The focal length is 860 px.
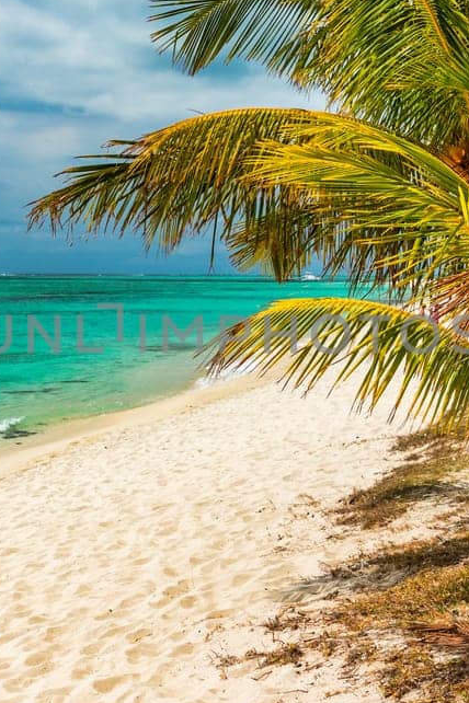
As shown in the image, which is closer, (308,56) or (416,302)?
(416,302)

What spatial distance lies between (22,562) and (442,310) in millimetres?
5349

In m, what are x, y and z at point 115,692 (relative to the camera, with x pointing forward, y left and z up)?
(4.67, 0.64, -1.83)

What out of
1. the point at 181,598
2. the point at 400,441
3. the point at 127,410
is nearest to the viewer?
the point at 181,598

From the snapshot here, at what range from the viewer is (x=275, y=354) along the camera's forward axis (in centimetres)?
359

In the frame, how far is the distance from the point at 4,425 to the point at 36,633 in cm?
1212

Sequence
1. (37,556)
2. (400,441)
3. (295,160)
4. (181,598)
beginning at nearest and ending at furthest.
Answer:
1. (295,160)
2. (181,598)
3. (37,556)
4. (400,441)

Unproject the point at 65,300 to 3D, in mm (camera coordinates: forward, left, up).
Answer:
(75575, 14941, 4593)

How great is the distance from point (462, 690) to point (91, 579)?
136 inches

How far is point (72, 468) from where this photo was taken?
11.8m

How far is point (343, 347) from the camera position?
3.78 m

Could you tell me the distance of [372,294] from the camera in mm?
4742

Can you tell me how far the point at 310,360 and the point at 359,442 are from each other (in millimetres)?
8004

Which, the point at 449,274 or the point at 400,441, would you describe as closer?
the point at 449,274

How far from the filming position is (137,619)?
18.8 ft

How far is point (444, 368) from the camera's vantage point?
3.84m

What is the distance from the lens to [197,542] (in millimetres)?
7449

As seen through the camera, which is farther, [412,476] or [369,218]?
[412,476]

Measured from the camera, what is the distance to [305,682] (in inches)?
174

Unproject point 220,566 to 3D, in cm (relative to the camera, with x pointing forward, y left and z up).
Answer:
(671, 11, -166)

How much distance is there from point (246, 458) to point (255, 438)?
159 centimetres

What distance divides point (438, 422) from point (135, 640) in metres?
2.47

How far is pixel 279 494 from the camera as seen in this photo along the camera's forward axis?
898cm
